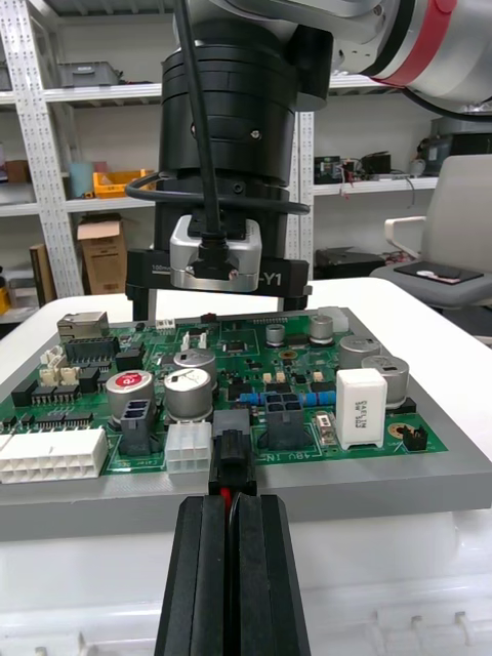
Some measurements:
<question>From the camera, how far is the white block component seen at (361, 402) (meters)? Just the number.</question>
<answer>0.13</answer>
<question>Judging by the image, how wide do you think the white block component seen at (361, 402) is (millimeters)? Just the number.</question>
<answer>16</answer>
